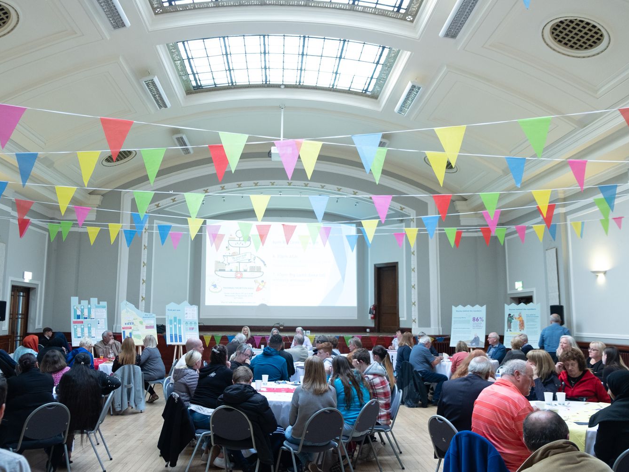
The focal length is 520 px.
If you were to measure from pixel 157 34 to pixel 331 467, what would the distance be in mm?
6040

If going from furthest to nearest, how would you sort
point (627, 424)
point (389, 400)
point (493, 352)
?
1. point (493, 352)
2. point (389, 400)
3. point (627, 424)

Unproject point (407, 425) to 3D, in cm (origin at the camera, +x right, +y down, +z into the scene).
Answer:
(123, 252, 701)

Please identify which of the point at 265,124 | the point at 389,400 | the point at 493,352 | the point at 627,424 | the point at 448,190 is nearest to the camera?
the point at 627,424

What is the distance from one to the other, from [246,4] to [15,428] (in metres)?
5.81

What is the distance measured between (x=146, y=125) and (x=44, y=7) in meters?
4.08

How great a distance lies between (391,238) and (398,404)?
910 cm

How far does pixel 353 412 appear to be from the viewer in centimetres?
460

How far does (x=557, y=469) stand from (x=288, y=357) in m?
4.89

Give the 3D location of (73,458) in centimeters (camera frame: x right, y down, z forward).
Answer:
(-242, 223, 520)

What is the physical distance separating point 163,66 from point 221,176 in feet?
10.9

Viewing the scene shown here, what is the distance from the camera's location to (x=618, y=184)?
8.10 m

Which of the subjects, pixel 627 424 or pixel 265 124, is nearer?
pixel 627 424

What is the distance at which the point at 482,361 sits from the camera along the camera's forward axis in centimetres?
410

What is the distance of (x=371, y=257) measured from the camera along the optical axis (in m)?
15.1

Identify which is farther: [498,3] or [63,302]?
[63,302]

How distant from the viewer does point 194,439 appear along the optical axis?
5.72m

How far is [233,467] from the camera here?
483 centimetres

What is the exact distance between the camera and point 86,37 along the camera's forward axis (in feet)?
23.1

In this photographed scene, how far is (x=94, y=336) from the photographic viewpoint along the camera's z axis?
1036cm

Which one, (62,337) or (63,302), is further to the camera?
(63,302)

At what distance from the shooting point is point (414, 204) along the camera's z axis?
13081mm

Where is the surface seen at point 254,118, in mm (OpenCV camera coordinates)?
(-1223, -2379, 10572)
